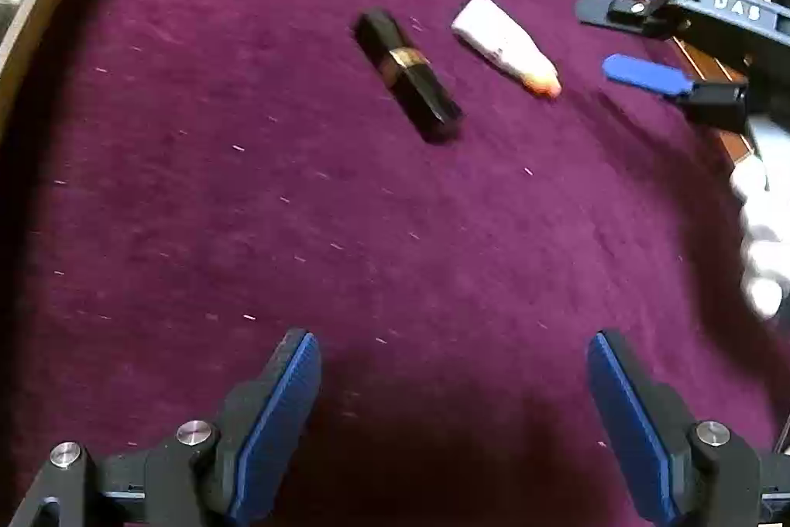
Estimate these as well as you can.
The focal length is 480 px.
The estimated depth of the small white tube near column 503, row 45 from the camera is 26.3 centimeters.
